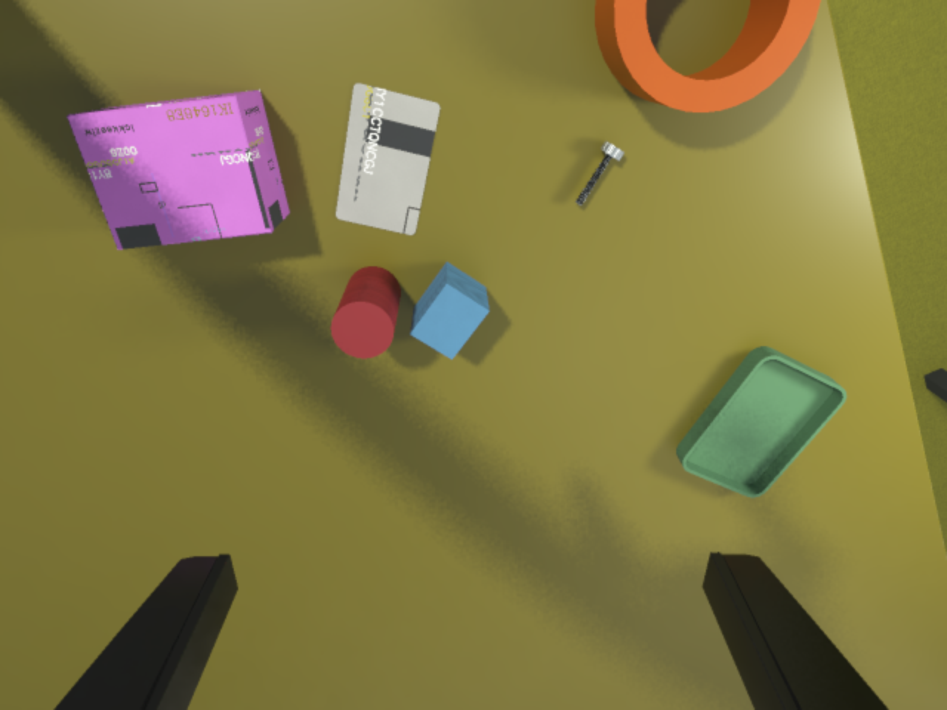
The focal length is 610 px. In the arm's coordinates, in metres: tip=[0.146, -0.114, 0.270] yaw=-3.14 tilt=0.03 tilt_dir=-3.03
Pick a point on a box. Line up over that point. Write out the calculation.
Box: pixel (184, 169)
Going straight down, the gripper lands at: (455, 209)
Offset right in the picture ≈ -0.154 m
Offset up in the picture ≈ 0.035 m
Picture right, in the arm's axes = (cos(yaw), sin(yaw)) = (cos(-3.14), sin(-3.14)) = (-1.000, -0.002)
Picture up, in the arm's axes = (-sin(yaw), cos(yaw)) = (0.002, -1.000)
Move = offset right × picture right + offset up × picture up = -0.154 × (-1.000, -0.002) + 0.035 × (0.002, -1.000) = (0.154, -0.035) m
Goal = tip + move = (0.146, -0.114) + (0.154, -0.035) = (0.300, -0.149) m
Length of the move = √(0.154² + (-0.035)²) = 0.158 m
Already lined up (within 0.02 m)? 0.158 ≥ 0.02, so no
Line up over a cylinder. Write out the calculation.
Cylinder: pixel (367, 312)
Going straight down, the gripper lands at: (455, 209)
Offset right in the picture ≈ -0.055 m
Offset up in the picture ≈ -0.047 m
Picture right, in the arm's axes = (cos(yaw), sin(yaw)) = (cos(-3.14), sin(-3.14)) = (-1.000, -0.002)
Picture up, in the arm's axes = (-sin(yaw), cos(yaw)) = (0.002, -1.000)
Move = offset right × picture right + offset up × picture up = -0.055 × (-1.000, -0.002) + (-0.047) × (0.002, -1.000) = (0.055, 0.047) m
Goal = tip + move = (0.146, -0.114) + (0.055, 0.047) = (0.201, -0.067) m
Length of the move = √(0.055² + 0.047²) = 0.072 m
Already lined up (within 0.02 m)? 0.072 ≥ 0.02, so no
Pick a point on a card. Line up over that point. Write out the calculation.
Card: pixel (386, 159)
Going straight down, the gripper lands at: (455, 209)
Offset right in the picture ≈ -0.044 m
Offset up in the picture ≈ 0.033 m
Picture right, in the arm's axes = (cos(yaw), sin(yaw)) = (cos(-3.14), sin(-3.14)) = (-1.000, -0.002)
Picture up, in the arm's axes = (-sin(yaw), cos(yaw)) = (0.002, -1.000)
Move = offset right × picture right + offset up × picture up = -0.044 × (-1.000, -0.002) + 0.033 × (0.002, -1.000) = (0.044, -0.033) m
Goal = tip + move = (0.146, -0.114) + (0.044, -0.033) = (0.190, -0.147) m
Length of the move = √(0.044² + (-0.033)²) = 0.055 m
Already lined up (within 0.02 m)? 0.055 ≥ 0.02, so no
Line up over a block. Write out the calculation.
Block: pixel (449, 311)
Going straight down, the gripper lands at: (455, 209)
Offset right in the picture ≈ -0.005 m
Offset up in the picture ≈ -0.056 m
Picture right, in the arm's axes = (cos(yaw), sin(yaw)) = (cos(-3.14), sin(-3.14)) = (-1.000, -0.002)
Picture up, in the arm's axes = (-sin(yaw), cos(yaw)) = (0.002, -1.000)
Move = offset right × picture right + offset up × picture up = -0.005 × (-1.000, -0.002) + (-0.056) × (0.002, -1.000) = (0.005, 0.056) m
Goal = tip + move = (0.146, -0.114) + (0.005, 0.056) = (0.151, -0.058) m
Length of the move = √(0.005² + 0.056²) = 0.056 m
Already lined up (within 0.02 m)? 0.056 ≥ 0.02, so no
